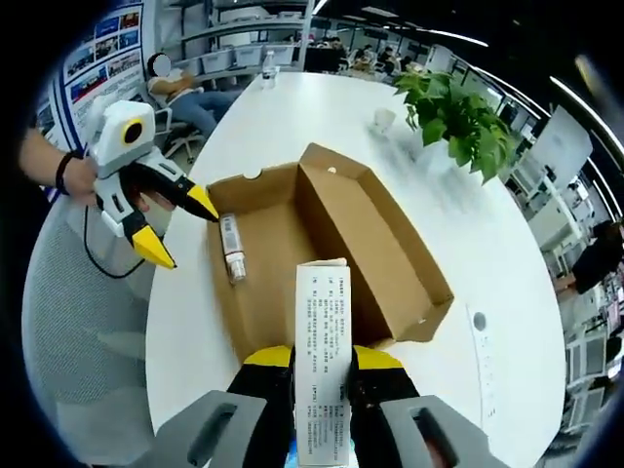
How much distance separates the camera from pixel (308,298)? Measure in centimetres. 9.8
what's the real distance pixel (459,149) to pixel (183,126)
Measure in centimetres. 212.4
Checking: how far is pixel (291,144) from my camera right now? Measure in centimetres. 48.8
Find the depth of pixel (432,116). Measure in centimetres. 37.1
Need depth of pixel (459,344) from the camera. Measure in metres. 0.280
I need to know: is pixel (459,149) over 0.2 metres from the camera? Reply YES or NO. YES
